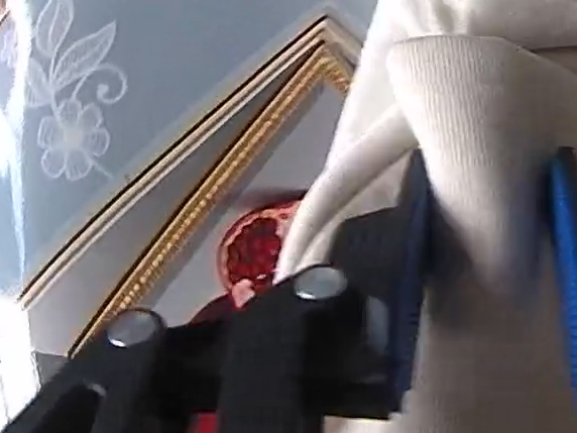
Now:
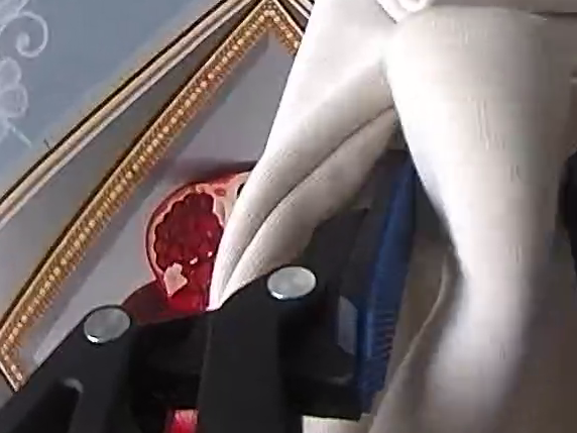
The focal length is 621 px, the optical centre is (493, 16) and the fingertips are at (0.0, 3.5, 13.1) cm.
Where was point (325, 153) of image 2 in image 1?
[368, 178]
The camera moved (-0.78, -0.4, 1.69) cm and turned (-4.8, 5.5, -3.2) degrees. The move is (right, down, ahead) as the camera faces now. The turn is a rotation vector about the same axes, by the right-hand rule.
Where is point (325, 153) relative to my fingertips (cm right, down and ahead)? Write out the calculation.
Match in image 1: (368, 178)
Lens distortion: small
Corrected for the turn = (368, 178) rotated by (4.8, -5.5, 3.2) degrees = (300, 118)
Parallax in y = 118 - 153 = -35 px
Pixels from centre = 118 - 16 = 102 px
Depth = (focal length * move down - pixels from centre * move ahead) / parallax = (621 * (-0.4) - 102 * 1.69) / (-35) = (-248.4 - 172.38) / (-35) = -420.78 / (-35) = 12.0 cm
Right of the camera ≈ -3.4 cm
Down from the camera ≈ 2.8 cm
Offset = (right, down, depth) - fingertips = (-3.4, 2.8, 12.0) - (0.0, 3.5, 13.1) = (-3.4, -0.7, -1.1) cm
Between the fingers? maybe
